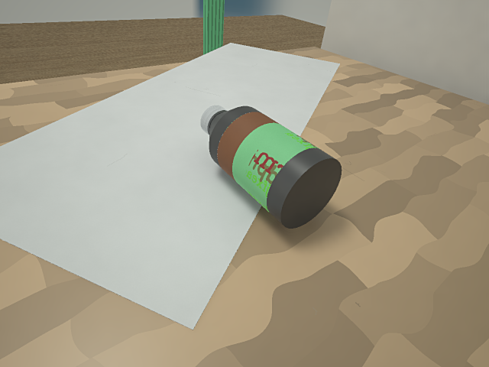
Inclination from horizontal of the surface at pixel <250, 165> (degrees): 68°
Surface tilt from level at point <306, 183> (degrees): 90°
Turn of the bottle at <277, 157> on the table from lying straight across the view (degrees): 54°
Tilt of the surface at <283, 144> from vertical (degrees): 75°
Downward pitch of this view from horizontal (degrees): 38°
